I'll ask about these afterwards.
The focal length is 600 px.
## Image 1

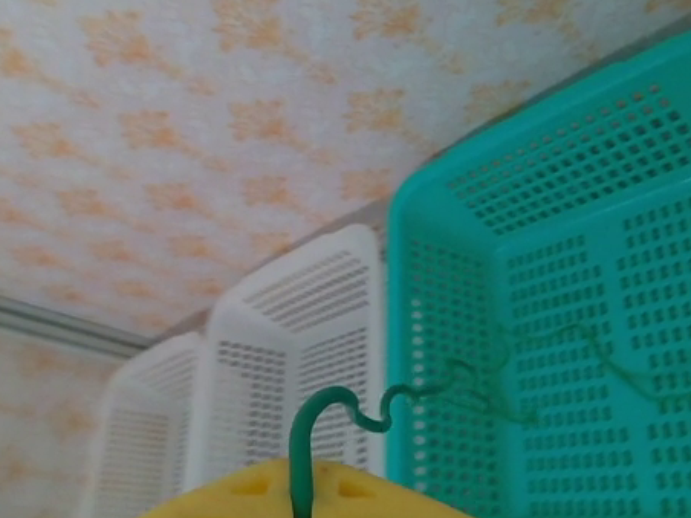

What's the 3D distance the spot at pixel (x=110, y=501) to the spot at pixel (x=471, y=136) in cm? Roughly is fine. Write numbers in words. sixty-five centimetres
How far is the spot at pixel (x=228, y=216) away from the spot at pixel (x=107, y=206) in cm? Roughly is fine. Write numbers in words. twelve centimetres
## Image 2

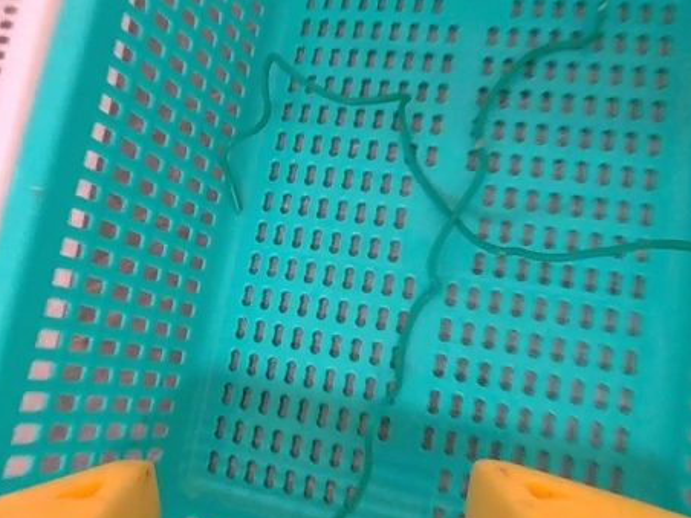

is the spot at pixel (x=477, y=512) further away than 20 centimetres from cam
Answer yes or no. no
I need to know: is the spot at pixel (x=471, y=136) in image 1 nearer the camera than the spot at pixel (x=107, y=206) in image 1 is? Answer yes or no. yes
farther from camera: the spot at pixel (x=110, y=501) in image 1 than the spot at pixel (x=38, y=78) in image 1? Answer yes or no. yes
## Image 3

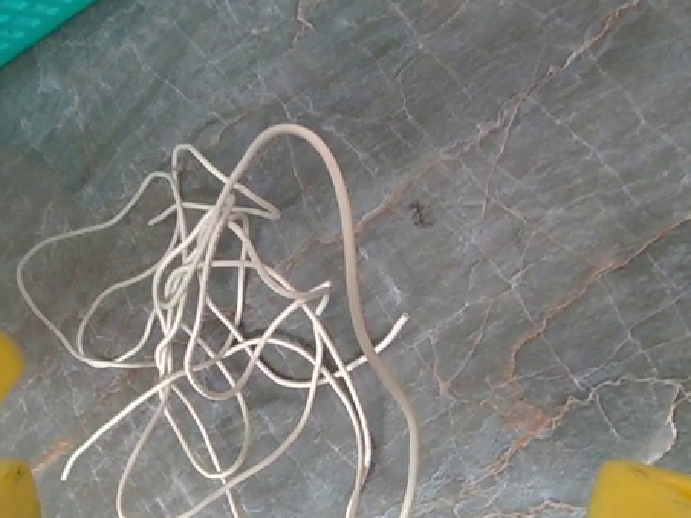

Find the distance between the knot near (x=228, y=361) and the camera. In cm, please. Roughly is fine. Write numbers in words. twenty centimetres
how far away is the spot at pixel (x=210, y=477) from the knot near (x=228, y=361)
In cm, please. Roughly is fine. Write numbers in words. four centimetres
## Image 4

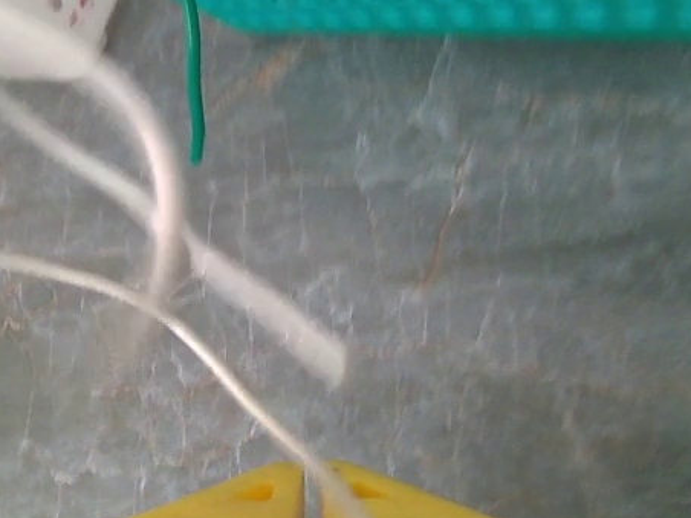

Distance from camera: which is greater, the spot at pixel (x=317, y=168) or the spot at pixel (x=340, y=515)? the spot at pixel (x=317, y=168)
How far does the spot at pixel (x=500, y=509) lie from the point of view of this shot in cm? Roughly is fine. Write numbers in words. thirteen centimetres
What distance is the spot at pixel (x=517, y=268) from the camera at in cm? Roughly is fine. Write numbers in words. fifteen centimetres
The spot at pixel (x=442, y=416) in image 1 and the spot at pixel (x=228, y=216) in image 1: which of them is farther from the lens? the spot at pixel (x=228, y=216) in image 1
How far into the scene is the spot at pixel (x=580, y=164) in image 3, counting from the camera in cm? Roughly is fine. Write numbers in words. fifteen centimetres
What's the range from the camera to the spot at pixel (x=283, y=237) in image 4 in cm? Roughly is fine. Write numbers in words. nineteen centimetres
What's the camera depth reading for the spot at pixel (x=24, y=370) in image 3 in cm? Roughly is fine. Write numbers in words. twenty-five centimetres
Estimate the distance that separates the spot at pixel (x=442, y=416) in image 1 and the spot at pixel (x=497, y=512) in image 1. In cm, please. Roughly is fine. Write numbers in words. eight centimetres
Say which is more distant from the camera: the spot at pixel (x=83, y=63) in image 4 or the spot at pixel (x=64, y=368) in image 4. the spot at pixel (x=83, y=63) in image 4
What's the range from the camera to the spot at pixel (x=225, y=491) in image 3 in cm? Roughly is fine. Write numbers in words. twenty centimetres
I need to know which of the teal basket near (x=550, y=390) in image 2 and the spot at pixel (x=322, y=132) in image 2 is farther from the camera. the spot at pixel (x=322, y=132) in image 2
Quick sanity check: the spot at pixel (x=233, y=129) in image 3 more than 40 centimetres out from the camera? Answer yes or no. no
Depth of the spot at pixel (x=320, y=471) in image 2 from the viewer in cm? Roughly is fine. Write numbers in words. twenty-five centimetres
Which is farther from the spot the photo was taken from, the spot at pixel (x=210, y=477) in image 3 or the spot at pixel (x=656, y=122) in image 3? the spot at pixel (x=210, y=477) in image 3
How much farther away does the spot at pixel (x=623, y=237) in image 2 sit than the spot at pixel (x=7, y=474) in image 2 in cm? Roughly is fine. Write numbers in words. seven centimetres
